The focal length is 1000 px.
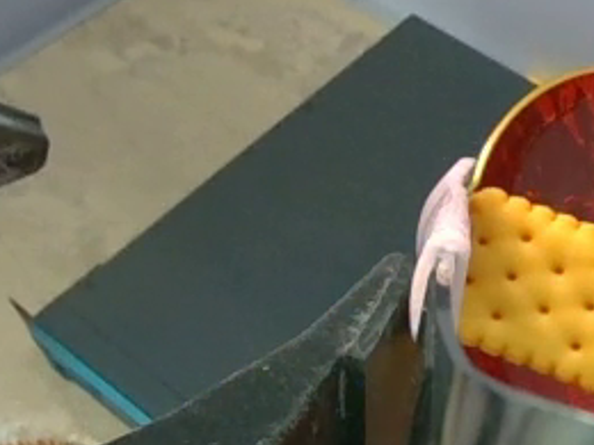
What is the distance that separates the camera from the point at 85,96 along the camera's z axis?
2.250 feet

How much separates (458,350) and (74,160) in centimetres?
57.1

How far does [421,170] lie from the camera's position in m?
0.56

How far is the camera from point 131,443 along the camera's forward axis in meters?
0.09

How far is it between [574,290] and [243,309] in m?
0.40

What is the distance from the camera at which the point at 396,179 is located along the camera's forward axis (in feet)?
1.84

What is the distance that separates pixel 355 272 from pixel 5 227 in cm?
21.7

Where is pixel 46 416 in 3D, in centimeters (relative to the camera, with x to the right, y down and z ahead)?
(-11.9, 9.7, 55.6)

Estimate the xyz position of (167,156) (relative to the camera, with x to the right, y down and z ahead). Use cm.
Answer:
(-7.4, -4.1, 65.0)

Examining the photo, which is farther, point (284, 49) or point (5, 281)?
point (284, 49)

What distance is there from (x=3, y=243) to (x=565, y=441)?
1.863 ft

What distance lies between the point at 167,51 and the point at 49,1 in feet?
0.39

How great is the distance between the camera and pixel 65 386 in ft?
1.85

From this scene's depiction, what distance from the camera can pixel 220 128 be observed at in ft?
2.15

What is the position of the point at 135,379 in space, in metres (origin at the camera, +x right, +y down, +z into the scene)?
(-0.071, 0.074, 0.513)

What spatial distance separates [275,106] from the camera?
0.66m

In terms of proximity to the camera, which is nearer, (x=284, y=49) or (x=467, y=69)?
(x=467, y=69)

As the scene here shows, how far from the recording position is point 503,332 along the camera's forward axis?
132 mm

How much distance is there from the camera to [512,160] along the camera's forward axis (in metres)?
0.25

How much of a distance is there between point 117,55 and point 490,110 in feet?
0.86
